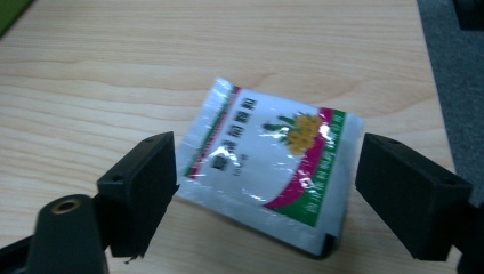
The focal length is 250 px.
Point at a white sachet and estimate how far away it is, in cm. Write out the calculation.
Location: (268, 166)
Edge pixels: (180, 143), (349, 189)
Apparent size = √((349 − 180)² + (189 − 143)²) = 175 px
Physical size ≈ 8.6 cm
Depth = focal length × physical size / apparent size = 250 × 8.6 / 175 = 12.3 cm
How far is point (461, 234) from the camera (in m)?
0.064
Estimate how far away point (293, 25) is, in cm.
16.9
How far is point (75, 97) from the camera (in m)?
0.158
